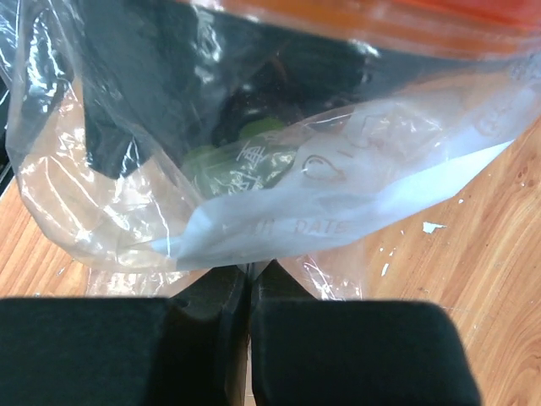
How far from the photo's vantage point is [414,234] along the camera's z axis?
0.214 meters

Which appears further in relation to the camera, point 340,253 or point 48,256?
point 340,253

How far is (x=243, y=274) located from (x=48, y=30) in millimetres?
157

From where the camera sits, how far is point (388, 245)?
21.1 centimetres

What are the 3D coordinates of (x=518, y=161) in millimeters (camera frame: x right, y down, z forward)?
(175, -28, 227)

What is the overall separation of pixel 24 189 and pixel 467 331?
11.30 inches

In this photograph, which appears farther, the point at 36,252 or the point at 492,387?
the point at 492,387

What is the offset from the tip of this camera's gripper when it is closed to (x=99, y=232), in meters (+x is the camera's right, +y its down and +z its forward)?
(-0.080, -0.003, 0.019)

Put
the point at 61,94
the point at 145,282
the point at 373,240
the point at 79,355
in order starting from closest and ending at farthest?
the point at 79,355 → the point at 61,94 → the point at 145,282 → the point at 373,240

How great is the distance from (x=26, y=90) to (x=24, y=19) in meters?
0.033

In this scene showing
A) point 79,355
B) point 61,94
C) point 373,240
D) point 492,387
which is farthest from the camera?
point 492,387

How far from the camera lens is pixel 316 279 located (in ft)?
0.671

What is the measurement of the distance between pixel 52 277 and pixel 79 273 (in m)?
0.014

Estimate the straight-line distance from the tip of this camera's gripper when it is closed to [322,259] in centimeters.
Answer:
7.1

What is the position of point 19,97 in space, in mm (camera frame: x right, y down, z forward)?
(-124, -51, 162)

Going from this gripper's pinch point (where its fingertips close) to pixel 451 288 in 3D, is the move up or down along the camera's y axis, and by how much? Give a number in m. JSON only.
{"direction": "down", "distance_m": 0.040}

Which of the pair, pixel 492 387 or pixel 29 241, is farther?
pixel 492 387

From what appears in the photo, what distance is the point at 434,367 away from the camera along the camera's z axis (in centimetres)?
2.9

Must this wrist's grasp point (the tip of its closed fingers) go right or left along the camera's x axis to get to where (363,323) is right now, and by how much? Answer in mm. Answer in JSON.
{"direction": "right", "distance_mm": 16}

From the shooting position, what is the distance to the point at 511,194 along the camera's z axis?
228mm

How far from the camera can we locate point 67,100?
16.4 cm

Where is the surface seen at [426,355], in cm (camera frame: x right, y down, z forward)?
(1.5, 1.4, 3.0)

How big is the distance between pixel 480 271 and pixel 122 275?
23.3 cm

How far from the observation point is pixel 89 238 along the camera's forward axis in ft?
0.551

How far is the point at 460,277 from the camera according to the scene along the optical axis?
0.223m

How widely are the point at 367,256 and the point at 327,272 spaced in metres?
0.028

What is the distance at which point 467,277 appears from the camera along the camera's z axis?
0.224 metres
